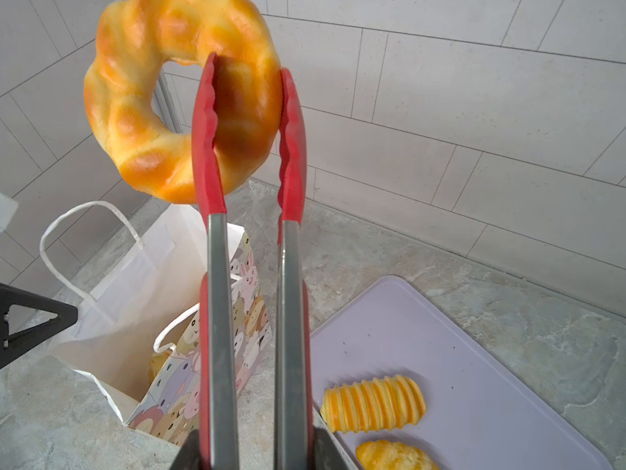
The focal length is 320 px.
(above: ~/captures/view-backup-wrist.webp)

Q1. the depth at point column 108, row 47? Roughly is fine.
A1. Looks like 0.14 metres.

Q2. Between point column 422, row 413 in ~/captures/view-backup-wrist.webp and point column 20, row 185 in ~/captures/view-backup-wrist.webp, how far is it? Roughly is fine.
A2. Looks like 0.78 metres.

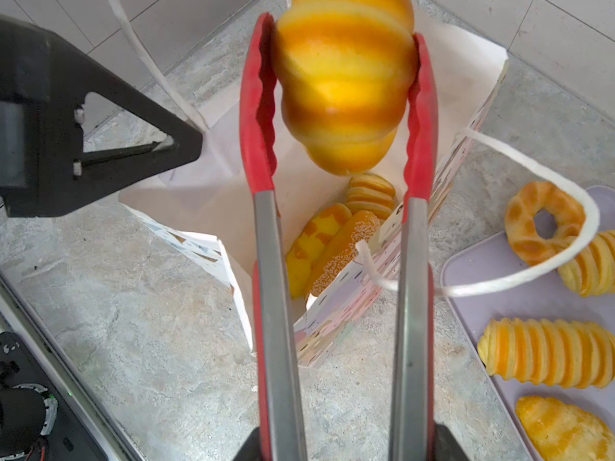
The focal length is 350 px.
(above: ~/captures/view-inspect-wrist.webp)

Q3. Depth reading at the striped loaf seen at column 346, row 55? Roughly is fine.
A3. About 0.12 metres.

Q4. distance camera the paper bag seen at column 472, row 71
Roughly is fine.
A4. It's roughly 0.19 metres from the lens.

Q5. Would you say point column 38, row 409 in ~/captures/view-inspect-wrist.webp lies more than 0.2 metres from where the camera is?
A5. Yes.

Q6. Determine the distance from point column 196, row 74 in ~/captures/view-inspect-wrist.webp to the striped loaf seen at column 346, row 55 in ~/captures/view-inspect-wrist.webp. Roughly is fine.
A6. Straight line: 0.52 metres.

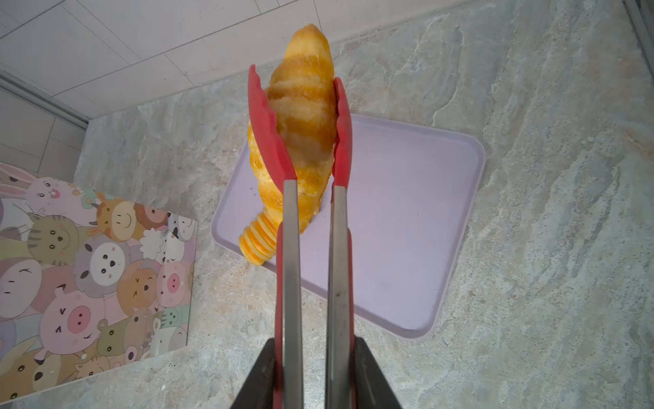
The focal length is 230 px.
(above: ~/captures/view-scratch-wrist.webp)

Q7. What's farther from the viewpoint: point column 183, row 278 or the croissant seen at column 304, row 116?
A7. Point column 183, row 278 is farther.

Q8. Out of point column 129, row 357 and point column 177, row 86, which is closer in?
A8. Pretty sure it's point column 129, row 357.

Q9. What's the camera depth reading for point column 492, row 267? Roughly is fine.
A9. About 0.28 metres from the camera.

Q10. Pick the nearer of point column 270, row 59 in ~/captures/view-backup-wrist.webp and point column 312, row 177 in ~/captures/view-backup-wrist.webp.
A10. It looks like point column 270, row 59 in ~/captures/view-backup-wrist.webp is nearer.

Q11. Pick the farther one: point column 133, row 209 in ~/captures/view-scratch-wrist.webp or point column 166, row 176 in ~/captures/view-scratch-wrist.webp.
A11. Looks like point column 166, row 176 in ~/captures/view-scratch-wrist.webp.

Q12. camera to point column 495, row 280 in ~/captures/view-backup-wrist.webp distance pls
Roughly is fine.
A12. Looks like 0.64 metres.

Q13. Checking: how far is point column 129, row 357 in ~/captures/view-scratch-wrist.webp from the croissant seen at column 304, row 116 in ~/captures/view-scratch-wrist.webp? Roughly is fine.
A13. Looks like 0.38 metres.

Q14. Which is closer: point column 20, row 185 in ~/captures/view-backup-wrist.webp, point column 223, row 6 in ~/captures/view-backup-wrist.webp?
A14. point column 223, row 6 in ~/captures/view-backup-wrist.webp

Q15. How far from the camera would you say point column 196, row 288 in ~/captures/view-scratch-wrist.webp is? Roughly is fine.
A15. It's about 0.41 metres away.

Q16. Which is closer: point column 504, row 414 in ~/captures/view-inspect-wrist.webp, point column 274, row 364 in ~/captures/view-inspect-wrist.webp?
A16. point column 274, row 364 in ~/captures/view-inspect-wrist.webp

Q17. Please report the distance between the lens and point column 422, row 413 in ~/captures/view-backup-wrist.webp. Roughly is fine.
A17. Depth: 0.47 metres.

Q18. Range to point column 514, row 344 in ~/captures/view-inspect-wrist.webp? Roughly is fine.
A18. That's 0.34 metres.

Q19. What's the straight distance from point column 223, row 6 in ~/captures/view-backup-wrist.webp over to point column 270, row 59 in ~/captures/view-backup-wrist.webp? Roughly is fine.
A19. Roughly 0.03 metres.

